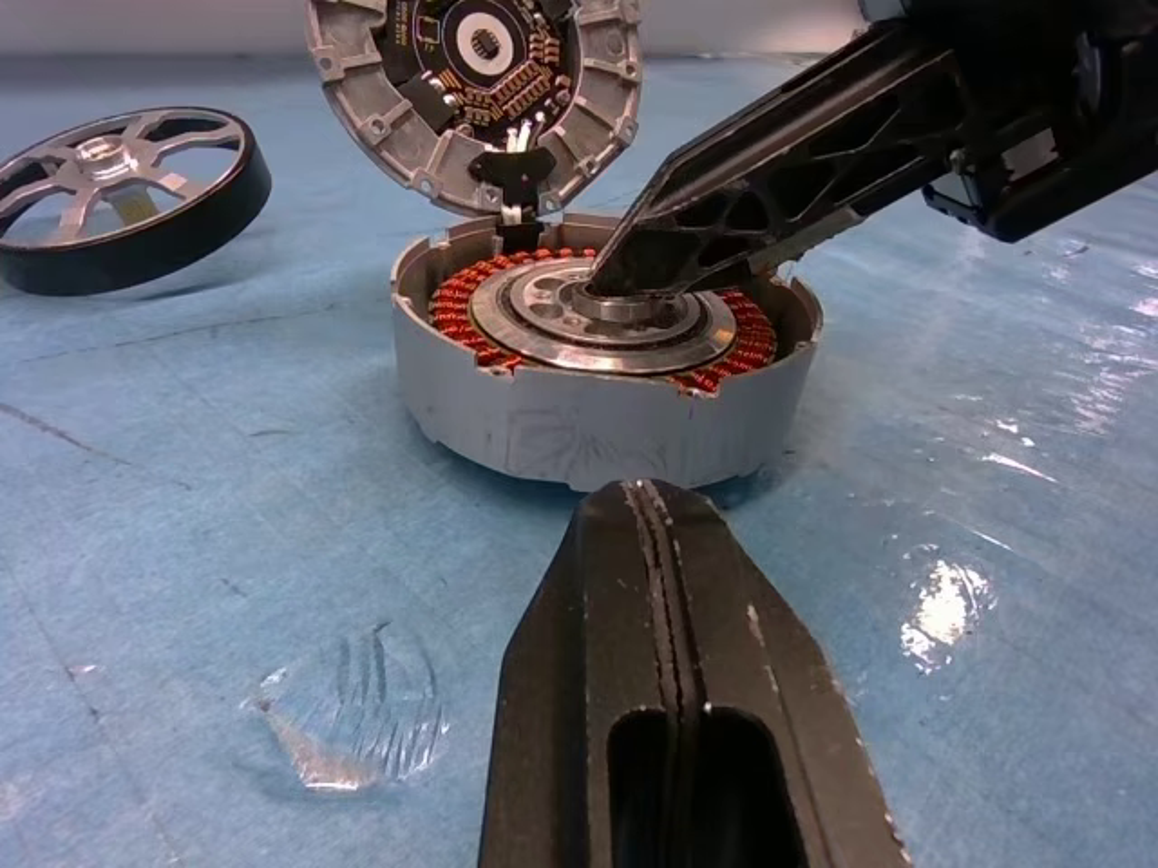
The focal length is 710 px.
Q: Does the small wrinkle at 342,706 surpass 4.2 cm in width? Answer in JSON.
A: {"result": false}
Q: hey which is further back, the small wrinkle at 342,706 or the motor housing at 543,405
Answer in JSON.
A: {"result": "motor housing"}
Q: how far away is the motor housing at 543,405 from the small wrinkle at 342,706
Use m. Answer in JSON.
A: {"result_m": 0.060}
